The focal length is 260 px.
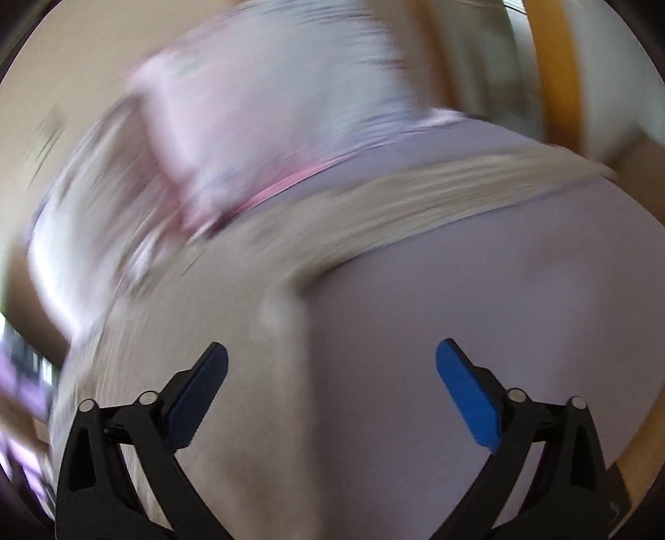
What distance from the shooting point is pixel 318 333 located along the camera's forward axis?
22.5 cm

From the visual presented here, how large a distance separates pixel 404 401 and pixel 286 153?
0.320 metres

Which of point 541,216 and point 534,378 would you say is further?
point 541,216

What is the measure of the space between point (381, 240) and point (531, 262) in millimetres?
154

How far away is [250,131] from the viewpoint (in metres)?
0.290

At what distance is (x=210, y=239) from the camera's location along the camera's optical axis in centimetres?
38.4

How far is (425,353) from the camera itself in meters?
0.172

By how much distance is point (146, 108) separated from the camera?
0.264m

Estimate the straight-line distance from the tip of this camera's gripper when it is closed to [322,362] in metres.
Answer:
0.084

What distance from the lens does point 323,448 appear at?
0.151 metres

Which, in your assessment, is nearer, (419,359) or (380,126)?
(419,359)

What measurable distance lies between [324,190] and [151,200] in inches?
11.33

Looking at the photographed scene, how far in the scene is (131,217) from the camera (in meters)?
0.322

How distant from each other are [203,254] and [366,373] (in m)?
0.329

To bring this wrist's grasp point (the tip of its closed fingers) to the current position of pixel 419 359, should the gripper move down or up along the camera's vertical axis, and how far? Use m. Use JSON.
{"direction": "down", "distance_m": 0.028}

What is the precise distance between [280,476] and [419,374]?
4.99 inches

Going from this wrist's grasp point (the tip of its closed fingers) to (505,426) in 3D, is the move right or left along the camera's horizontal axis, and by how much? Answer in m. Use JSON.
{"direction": "right", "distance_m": 0.050}

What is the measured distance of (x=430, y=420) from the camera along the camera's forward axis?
0.139 meters

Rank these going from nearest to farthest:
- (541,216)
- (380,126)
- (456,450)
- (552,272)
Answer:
(456,450), (552,272), (541,216), (380,126)

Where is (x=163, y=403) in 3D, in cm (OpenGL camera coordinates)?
(-5.5, -4.3, -6.2)

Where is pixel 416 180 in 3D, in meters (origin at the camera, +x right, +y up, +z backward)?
(0.109, 0.116, -0.307)

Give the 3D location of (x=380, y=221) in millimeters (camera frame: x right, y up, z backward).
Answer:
(54, 56, -285)

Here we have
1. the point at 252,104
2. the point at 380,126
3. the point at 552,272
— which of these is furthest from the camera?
the point at 380,126

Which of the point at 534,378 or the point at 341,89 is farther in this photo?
the point at 341,89

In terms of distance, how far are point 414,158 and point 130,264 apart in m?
0.500

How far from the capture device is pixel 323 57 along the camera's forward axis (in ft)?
0.820

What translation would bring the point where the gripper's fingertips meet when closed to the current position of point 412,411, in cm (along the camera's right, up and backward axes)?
(5.3, -5.8, -1.9)
